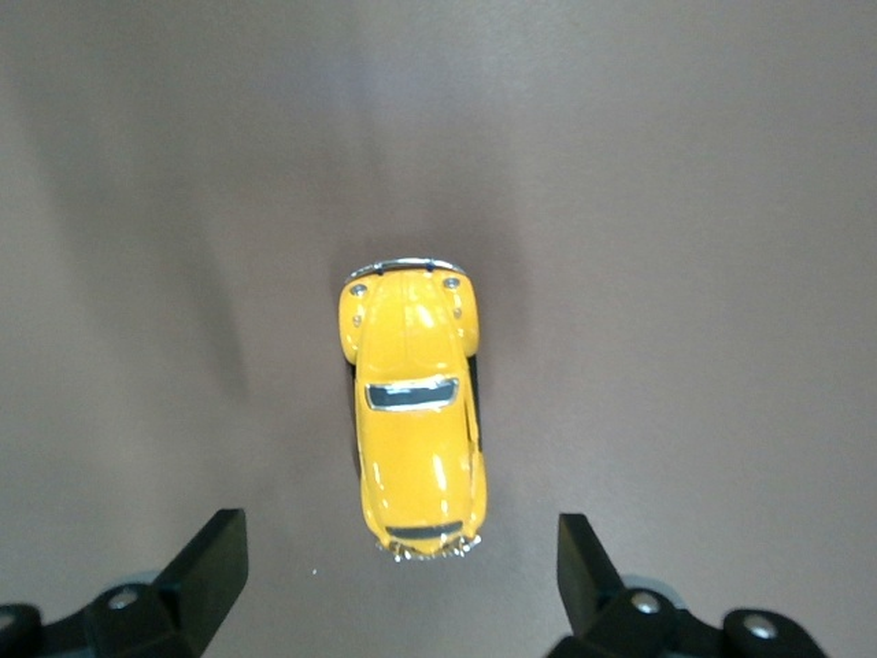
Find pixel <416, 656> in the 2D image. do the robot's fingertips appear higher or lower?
higher
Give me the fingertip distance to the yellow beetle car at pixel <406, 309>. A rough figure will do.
7 centimeters
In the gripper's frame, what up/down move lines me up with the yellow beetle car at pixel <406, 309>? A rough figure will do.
up: 7 centimeters
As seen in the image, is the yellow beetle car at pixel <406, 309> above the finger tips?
yes
